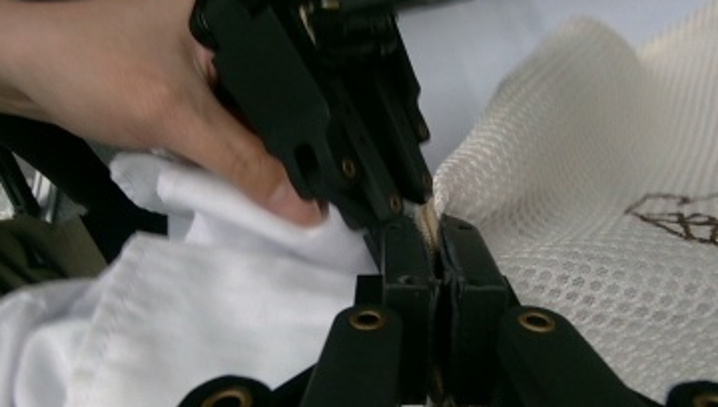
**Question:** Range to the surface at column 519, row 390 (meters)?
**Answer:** 0.059 m

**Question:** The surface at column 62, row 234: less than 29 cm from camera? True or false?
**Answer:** False

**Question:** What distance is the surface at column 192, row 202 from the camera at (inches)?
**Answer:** 7.0 in

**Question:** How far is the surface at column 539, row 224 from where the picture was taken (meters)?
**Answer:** 0.177 m

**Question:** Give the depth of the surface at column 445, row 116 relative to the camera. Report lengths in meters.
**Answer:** 0.272 m

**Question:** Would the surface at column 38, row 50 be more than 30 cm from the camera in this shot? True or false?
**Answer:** False

